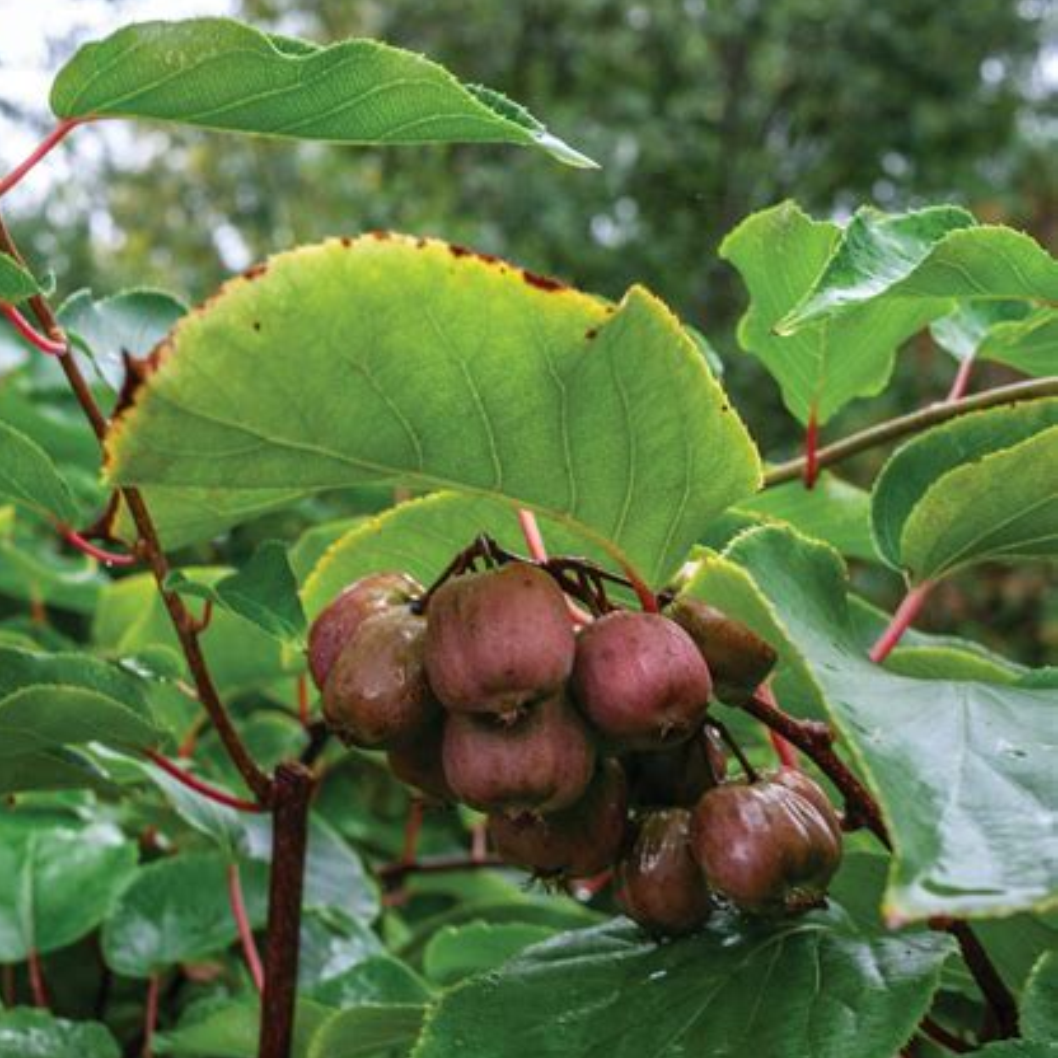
Operator: Quick question, how long is the hanging fruit bunch at (x=578, y=731)? Report lengths in millimetres.
Robot: 89
Operator: Quick question, how long is the small young leaf at (x=288, y=87)? Report lengths in millimetres.
Robot: 88
Operator: I'd like the distance from the camera to the hanging fruit bunch at (x=578, y=731). Report lengths in millimetres.
Robot: 403
Operator: Please report the distance between the lens and the thin branch at (x=128, y=494). Report lengths in millimetres.
Robot: 463
Operator: Find the distance between the thin branch at (x=128, y=494) and the hanging fruit bunch at (x=578, y=731). Report lengths in millimetres.
Robot: 108
